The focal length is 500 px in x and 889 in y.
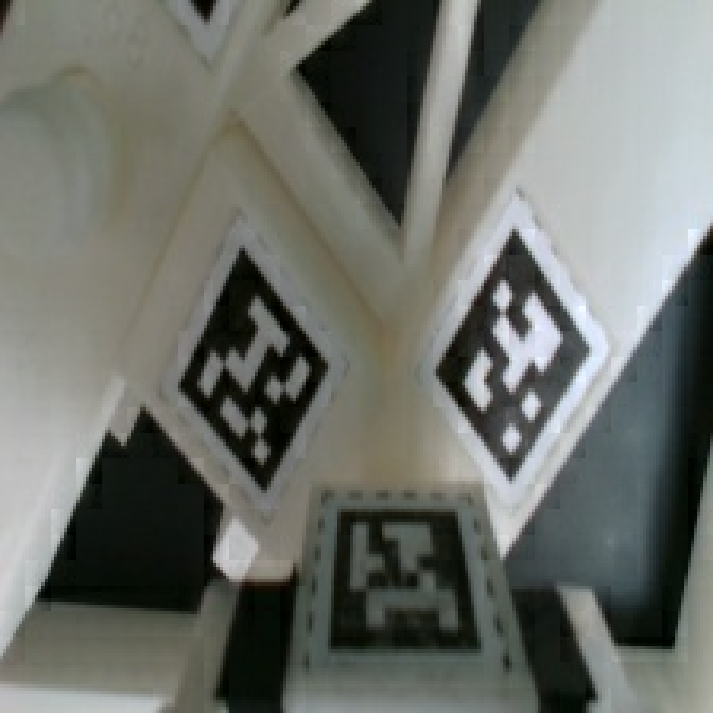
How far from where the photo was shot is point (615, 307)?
0.094 m

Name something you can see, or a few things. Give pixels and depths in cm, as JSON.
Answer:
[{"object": "chair", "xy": [256, 358], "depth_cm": 9.8}]

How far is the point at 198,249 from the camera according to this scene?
93 mm

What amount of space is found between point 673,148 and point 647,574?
166mm

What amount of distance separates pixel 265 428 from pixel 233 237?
2.2 cm

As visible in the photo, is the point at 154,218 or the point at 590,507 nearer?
the point at 154,218

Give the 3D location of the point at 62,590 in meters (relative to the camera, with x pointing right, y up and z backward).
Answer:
(-0.132, -0.060, -0.223)

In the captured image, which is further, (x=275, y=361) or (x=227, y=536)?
(x=227, y=536)

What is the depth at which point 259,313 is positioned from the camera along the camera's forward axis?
96 mm

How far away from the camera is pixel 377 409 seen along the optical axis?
100mm

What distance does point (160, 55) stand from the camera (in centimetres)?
8.7

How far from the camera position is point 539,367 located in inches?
3.80

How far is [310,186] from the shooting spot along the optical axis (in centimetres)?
10.0

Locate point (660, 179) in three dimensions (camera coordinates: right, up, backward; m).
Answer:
(0.053, 0.017, -0.089)

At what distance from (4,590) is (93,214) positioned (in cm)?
5.7

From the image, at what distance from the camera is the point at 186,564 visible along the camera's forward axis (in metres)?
0.220

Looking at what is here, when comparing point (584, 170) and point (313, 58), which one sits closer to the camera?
point (584, 170)

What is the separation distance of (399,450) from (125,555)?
0.166 metres
